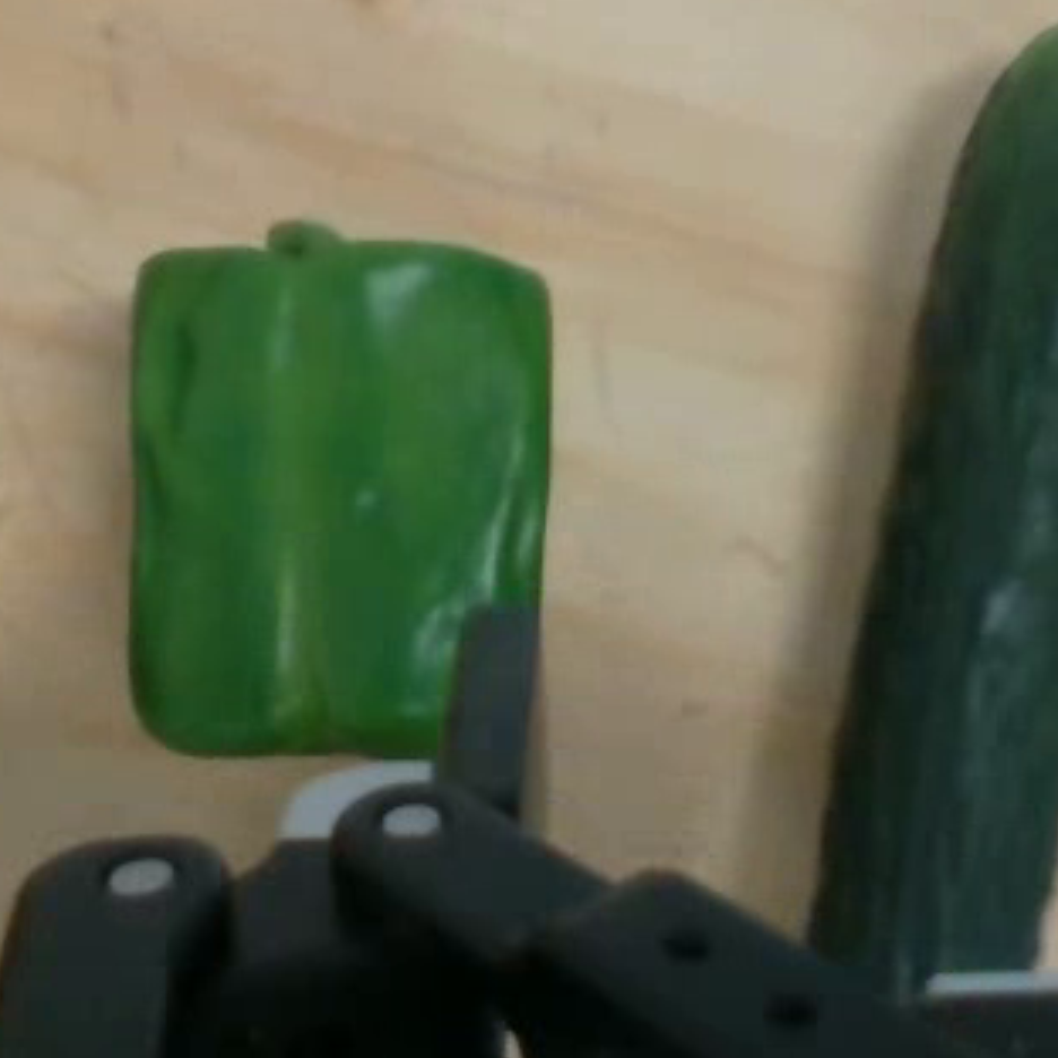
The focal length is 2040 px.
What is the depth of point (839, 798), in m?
0.32
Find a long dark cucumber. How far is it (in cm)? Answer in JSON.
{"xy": [1012, 493], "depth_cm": 31.9}
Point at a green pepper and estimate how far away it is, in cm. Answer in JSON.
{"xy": [340, 493], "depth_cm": 29.4}
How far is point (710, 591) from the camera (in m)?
0.35
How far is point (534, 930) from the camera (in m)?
0.12
